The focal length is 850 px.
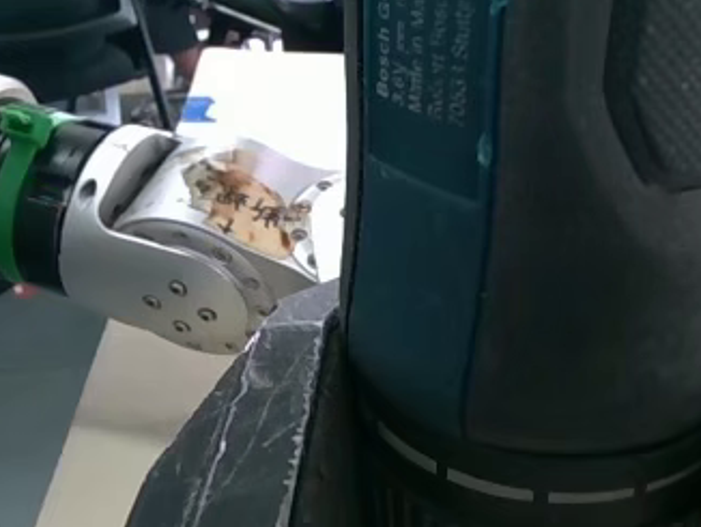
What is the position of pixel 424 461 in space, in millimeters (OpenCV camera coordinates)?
(7, 17, 74)

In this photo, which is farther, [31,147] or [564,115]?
[31,147]

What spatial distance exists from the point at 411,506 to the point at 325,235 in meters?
0.181

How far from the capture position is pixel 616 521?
0.072 metres

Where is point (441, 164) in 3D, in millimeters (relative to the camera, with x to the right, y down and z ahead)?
(7, -7, 61)

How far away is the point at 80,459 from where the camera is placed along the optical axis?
0.284 meters

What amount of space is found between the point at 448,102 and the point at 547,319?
18 millimetres

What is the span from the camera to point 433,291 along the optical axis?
0.065 m

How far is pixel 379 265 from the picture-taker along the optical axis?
2.71 inches

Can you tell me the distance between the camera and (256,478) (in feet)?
0.207

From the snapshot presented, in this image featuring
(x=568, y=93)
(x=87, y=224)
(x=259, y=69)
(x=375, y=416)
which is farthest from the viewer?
(x=259, y=69)

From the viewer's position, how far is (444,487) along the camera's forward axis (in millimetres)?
74

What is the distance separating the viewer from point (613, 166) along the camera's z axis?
56mm

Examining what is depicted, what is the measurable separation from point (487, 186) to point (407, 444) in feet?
0.088

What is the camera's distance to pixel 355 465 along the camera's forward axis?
8.2cm

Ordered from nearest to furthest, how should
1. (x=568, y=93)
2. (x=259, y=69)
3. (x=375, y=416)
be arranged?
(x=568, y=93) → (x=375, y=416) → (x=259, y=69)

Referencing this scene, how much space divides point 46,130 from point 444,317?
232 millimetres

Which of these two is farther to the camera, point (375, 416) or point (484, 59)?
point (375, 416)

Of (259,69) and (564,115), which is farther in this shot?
(259,69)

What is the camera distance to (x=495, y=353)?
65 mm

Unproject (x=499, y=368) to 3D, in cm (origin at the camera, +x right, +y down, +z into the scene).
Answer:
(1.2, 0.8, 6.5)
